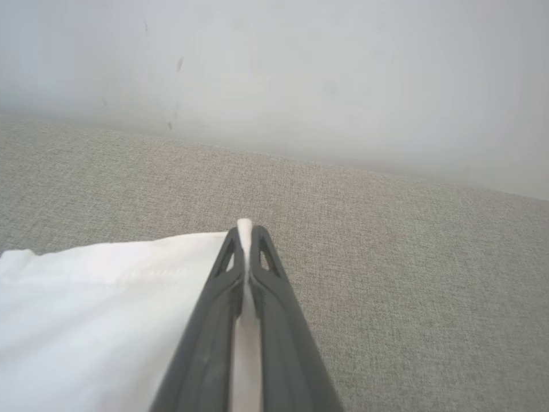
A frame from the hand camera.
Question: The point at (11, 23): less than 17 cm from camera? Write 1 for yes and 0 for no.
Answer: 0

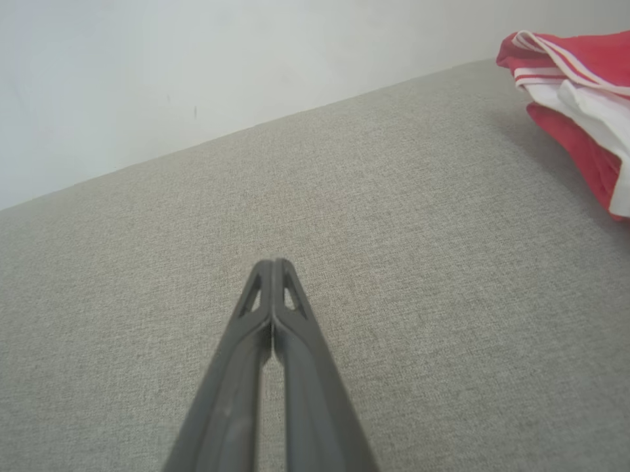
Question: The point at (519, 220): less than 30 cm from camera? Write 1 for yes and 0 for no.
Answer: 1

